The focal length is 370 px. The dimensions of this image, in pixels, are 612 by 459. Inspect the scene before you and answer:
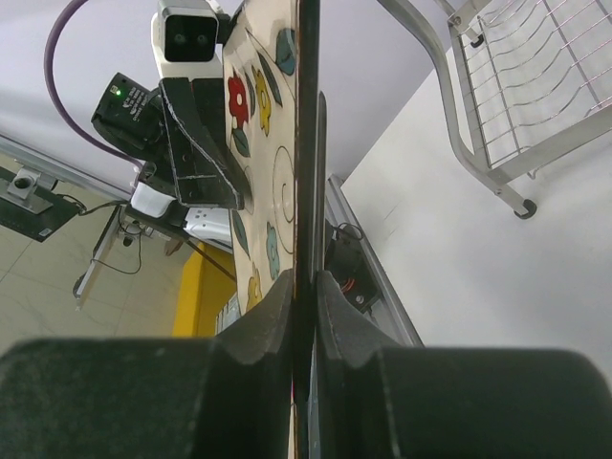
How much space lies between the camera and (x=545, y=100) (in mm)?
430

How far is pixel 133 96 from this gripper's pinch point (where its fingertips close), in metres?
0.293

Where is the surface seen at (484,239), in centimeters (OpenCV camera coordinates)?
(22.5, 0.7, 47.2)

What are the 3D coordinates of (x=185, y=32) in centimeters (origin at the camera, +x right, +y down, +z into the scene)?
(-9.5, -15.7, 28.8)

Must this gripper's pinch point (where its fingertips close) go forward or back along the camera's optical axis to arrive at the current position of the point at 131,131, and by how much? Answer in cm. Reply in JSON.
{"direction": "forward", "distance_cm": 20.4}

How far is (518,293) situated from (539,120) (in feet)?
0.662

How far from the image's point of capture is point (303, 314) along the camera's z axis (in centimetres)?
12.4

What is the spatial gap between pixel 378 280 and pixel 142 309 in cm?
284.2

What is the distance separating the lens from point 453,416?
0.097 ft

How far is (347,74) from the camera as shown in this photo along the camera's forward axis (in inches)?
30.32

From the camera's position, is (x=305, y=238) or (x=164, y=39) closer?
(x=305, y=238)

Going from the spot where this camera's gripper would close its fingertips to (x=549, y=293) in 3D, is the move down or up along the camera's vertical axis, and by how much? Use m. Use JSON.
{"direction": "down", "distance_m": 0.043}

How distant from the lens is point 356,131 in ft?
2.773

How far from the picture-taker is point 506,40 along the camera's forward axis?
533mm

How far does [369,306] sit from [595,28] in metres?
0.451

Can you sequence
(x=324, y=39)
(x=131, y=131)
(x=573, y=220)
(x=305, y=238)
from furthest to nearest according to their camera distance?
(x=324, y=39) → (x=573, y=220) → (x=131, y=131) → (x=305, y=238)

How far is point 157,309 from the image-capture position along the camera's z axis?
3078mm

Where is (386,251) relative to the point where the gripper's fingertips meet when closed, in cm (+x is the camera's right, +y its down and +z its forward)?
(13.5, 1.0, 47.5)

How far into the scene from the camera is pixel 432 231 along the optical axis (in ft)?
1.822

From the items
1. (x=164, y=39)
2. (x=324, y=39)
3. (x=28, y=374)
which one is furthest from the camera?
(x=324, y=39)

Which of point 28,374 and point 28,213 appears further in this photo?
point 28,213

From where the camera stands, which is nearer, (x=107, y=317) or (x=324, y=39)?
(x=324, y=39)

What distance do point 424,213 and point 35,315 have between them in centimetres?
279.8

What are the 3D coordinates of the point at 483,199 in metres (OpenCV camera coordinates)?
(0.237, -0.047, 0.499)

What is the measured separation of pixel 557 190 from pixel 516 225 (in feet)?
0.183

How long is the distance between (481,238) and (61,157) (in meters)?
0.882

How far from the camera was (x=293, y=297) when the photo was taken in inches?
4.48
